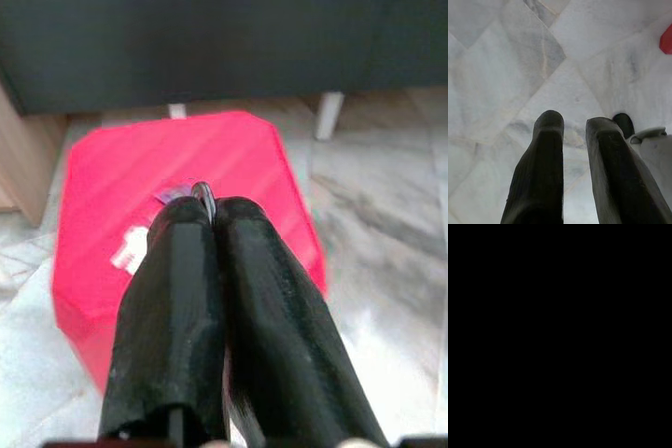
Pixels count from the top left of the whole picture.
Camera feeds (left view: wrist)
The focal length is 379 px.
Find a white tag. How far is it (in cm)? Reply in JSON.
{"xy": [134, 247], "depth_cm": 35.6}
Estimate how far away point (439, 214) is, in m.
0.887
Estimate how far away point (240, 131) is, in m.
0.462
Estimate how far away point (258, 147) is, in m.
0.440
